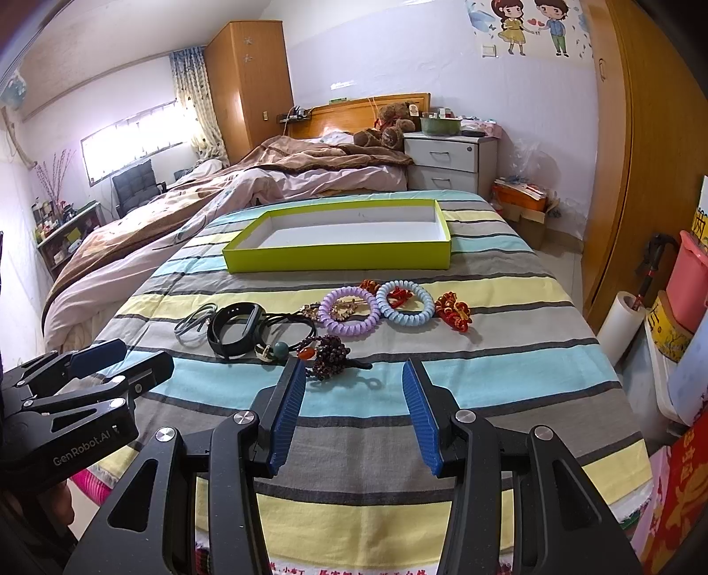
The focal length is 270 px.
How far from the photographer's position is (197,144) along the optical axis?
223.2 centimetres

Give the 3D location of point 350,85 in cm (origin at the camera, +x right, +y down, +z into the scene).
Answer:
(-1.4, -169.5, 170.0)

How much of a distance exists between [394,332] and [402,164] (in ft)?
4.079

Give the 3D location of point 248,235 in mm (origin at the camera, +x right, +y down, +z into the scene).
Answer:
(-156, -93, 384)

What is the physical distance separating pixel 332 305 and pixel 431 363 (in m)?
0.100

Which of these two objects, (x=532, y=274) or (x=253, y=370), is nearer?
(x=253, y=370)

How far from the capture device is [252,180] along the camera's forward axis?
0.810 metres

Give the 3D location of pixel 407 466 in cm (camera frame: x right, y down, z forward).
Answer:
(3.1, 9.5, 12.9)

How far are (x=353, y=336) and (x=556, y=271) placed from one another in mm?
1341

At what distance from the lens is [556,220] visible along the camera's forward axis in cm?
122.2

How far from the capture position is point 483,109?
46.87 inches

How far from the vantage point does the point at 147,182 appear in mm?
1925

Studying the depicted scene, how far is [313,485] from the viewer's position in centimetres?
12.5

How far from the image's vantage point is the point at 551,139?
1010mm

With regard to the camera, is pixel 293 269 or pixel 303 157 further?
pixel 303 157

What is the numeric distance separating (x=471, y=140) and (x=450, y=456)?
1293 millimetres

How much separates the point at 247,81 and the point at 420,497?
278.4cm

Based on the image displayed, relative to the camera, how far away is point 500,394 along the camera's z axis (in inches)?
6.14

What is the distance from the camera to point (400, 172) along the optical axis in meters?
1.250

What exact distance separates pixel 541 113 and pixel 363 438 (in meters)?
1.718

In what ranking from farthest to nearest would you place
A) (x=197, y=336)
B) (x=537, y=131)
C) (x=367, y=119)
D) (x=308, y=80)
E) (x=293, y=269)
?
(x=308, y=80) → (x=367, y=119) → (x=537, y=131) → (x=293, y=269) → (x=197, y=336)

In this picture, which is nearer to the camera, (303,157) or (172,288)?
(172,288)

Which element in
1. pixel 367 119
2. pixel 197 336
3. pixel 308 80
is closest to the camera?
pixel 197 336
